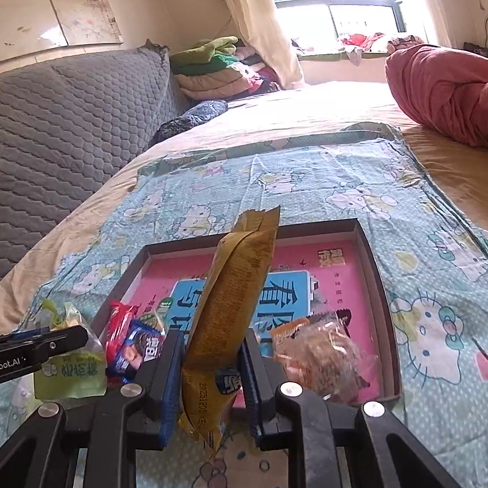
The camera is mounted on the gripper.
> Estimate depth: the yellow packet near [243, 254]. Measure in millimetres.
Approx. 106 mm.
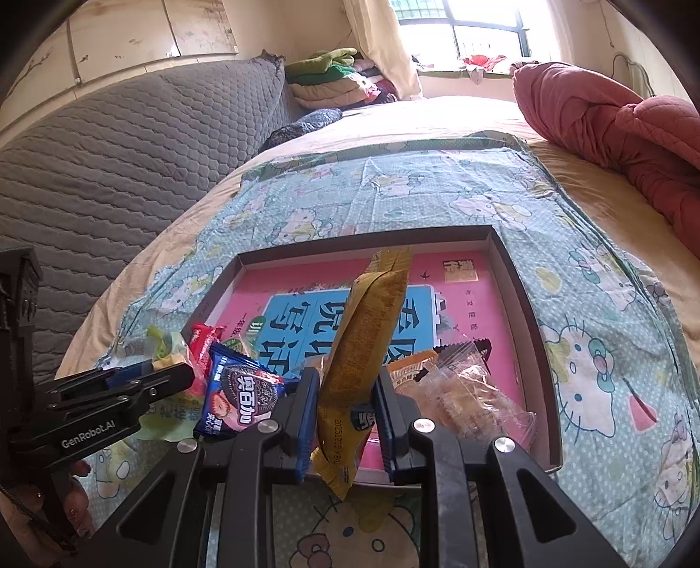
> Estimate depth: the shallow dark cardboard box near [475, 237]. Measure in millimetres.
Approx. 245 mm.
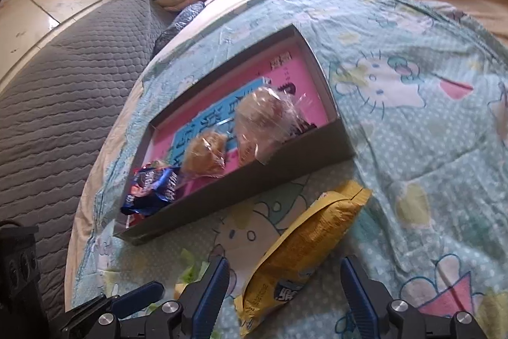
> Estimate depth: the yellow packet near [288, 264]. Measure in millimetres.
Approx. 125 mm.
